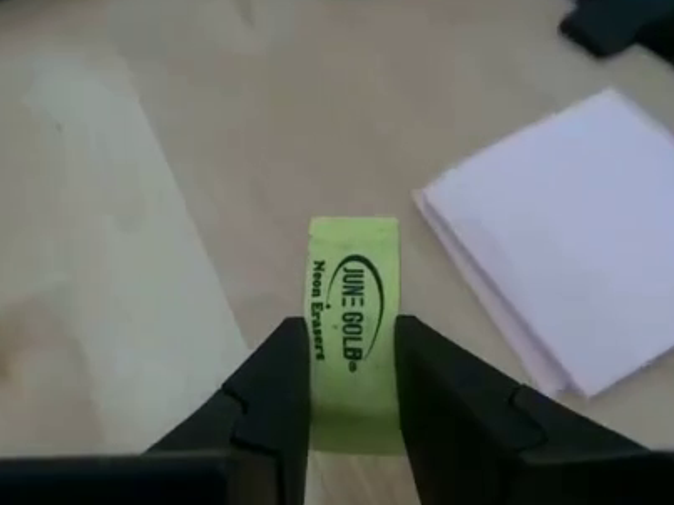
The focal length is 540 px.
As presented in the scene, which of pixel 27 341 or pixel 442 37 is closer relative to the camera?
pixel 27 341

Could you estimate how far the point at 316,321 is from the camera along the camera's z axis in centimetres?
10.0

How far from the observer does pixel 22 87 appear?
0.765 ft

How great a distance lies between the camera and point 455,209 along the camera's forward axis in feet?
0.558

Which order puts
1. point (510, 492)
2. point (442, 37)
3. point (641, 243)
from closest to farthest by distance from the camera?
1. point (510, 492)
2. point (641, 243)
3. point (442, 37)

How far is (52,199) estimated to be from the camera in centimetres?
19.6

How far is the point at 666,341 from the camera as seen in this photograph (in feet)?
0.476

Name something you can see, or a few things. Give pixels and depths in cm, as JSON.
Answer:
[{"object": "yellow-green eraser", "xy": [355, 323], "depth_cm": 9.9}]

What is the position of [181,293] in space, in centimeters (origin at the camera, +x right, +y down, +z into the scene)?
(-5.0, 1.3, 17.0)

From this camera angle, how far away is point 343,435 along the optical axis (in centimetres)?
9.6

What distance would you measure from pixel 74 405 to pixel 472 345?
0.115 m

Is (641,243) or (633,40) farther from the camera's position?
(633,40)

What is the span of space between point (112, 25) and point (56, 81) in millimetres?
42

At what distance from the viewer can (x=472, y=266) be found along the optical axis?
0.165 meters

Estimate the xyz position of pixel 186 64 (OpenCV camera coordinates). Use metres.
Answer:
(-0.066, -0.083, 0.231)

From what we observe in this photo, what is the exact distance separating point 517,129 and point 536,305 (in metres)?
0.072

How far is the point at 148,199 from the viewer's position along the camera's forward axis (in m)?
0.192

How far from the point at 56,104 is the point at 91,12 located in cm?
6.7
